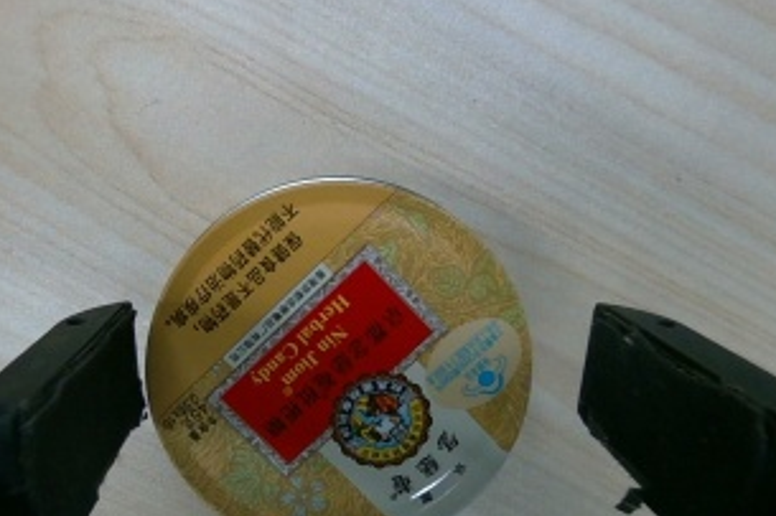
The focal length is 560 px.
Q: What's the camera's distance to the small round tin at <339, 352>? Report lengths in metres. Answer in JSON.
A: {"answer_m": 0.099}
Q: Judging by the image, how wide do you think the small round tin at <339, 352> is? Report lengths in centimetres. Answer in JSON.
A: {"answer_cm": 6.9}
